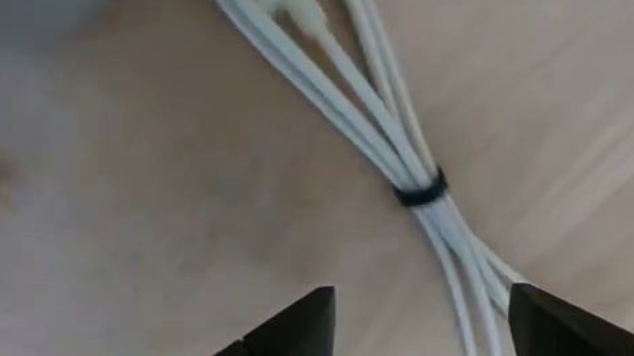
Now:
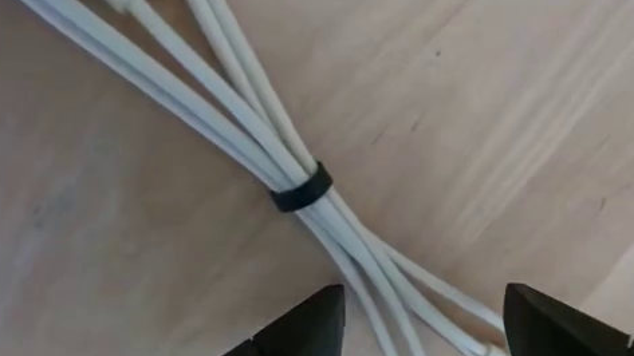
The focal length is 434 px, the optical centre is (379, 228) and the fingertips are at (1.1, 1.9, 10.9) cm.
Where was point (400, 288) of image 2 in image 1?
[486, 280]
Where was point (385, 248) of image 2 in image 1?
[479, 244]
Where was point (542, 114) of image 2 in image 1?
[624, 142]
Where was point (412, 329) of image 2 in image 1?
[492, 315]
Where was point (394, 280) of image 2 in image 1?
[482, 272]
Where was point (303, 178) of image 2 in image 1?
[425, 181]
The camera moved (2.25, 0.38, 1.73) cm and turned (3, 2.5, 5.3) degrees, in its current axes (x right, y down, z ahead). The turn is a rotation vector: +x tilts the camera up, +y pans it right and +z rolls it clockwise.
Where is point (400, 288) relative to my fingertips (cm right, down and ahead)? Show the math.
In image 1: (486, 280)
Lens distortion: small
Without the rotation = (486, 280) rotated by (-3, -2.5, -5.3) degrees = (472, 293)
Parallax in x = 472 - 400 = 72 px
Pixels from centre = 472 - 379 = 93 px
Depth = (focal length × move right - pixels from centre × move ahead) / parallax = (434 × 2.25 - 93 × 1.73) / 72 = (976.5 - 160.89) / 72 = 815.61 / 72 = 11.3 cm
Right of the camera = (x - centre x) × depth / focal length = (400 - 379) × 11.3 / 434 = 0.5 cm
Down from the camera = (y - centre y) × depth / focal length = (288 - 228) × 11.3 / 434 = 1.6 cm
Offset = (right, down, depth) - fingertips = (0.5, 1.6, 11.3) - (1.1, 1.9, 10.9) = (-0.6, -0.3, 0.4) cm
Between the fingers? yes
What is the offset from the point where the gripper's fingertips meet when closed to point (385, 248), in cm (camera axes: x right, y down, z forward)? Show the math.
In image 1: (479, 244)
Lens distortion: small
Without the rotation = (479, 244) rotated by (-3, -2.5, -5.3) degrees = (462, 258)
Parallax in x = 462 - 385 = 77 px
Pixels from centre = 462 - 379 = 83 px
Depth = (focal length × move right - pixels from centre × move ahead) / parallax = (434 × 2.25 - 83 × 1.73) / 77 = (976.5 - 143.59) / 77 = 832.91 / 77 = 10.8 cm
Right of the camera = (x - centre x) × depth / focal length = (385 - 379) × 10.8 / 434 = 0.1 cm
Down from the camera = (y - centre y) × depth / focal length = (248 - 228) × 10.8 / 434 = 0.5 cm
Offset = (right, down, depth) - fingertips = (0.1, 0.5, 10.8) - (1.1, 1.9, 10.9) = (-1.0, -1.4, -0.1) cm
Between the fingers? maybe
